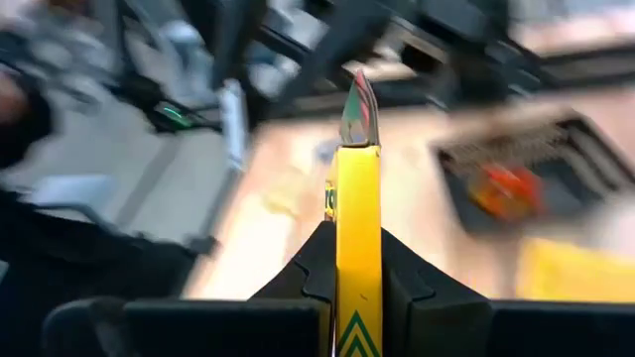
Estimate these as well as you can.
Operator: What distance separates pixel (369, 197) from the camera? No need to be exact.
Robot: Approximately 7 cm
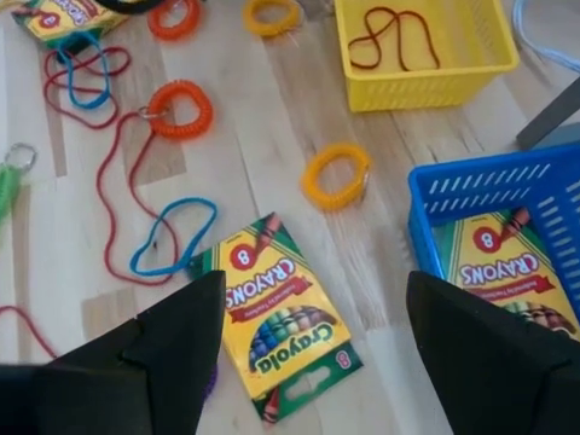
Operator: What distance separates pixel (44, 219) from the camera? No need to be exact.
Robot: Approximately 28 cm
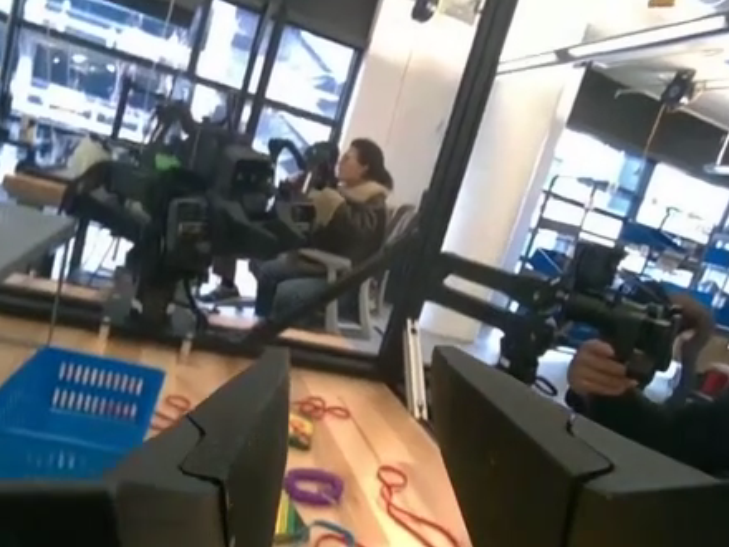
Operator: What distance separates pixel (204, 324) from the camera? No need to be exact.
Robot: Approximately 76 cm
